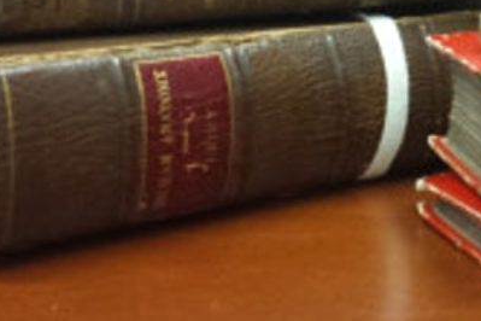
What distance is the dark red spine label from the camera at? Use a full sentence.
Judging by eye, the dark red spine label is 71 cm from the camera.
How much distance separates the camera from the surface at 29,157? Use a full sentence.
The surface at 29,157 has a depth from the camera of 67 cm.
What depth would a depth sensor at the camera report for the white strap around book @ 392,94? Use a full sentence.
Measured from the camera, the white strap around book @ 392,94 is 77 cm away.
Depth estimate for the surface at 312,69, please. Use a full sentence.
The surface at 312,69 has a depth from the camera of 75 cm.
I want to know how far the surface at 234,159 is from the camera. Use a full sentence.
The camera sees the surface at 234,159 at a depth of 72 cm.
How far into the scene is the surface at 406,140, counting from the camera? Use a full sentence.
The z-distance from the camera to the surface at 406,140 is 78 cm.
